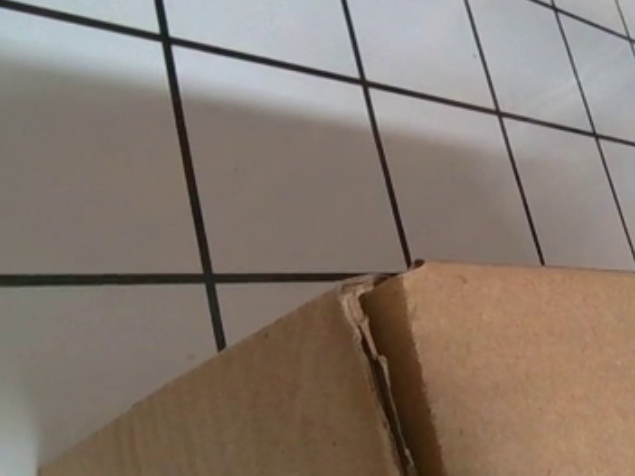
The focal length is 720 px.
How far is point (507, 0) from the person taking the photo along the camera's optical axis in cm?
46.7

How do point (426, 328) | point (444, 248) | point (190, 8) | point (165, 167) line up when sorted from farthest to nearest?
point (444, 248) > point (190, 8) > point (165, 167) > point (426, 328)

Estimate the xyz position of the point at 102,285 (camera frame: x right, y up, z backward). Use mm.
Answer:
(-69, -16, -244)

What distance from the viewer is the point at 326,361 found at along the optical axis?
0.10 m

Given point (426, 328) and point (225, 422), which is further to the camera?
point (225, 422)

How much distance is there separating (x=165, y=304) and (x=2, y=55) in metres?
0.10

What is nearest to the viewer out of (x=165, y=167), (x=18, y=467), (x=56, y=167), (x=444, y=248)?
(x=18, y=467)

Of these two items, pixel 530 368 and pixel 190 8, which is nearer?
pixel 530 368

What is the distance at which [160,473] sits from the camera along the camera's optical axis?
143mm

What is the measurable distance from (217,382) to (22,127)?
6.33 inches

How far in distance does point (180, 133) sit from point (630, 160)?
0.34 metres

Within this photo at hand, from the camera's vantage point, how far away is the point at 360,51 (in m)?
0.36

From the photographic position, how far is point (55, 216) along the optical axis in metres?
0.25

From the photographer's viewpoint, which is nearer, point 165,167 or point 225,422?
point 225,422

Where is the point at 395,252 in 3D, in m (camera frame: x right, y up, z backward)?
(0.035, -0.007, -0.324)

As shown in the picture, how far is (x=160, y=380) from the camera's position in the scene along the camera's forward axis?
0.791ft

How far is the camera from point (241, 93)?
310 millimetres

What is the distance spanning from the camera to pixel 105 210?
25.6 cm

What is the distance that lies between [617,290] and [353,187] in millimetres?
206

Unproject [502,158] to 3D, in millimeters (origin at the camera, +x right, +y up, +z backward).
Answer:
(104, 45, -397)

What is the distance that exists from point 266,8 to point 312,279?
0.13 m

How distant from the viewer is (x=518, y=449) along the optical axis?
0.309 feet
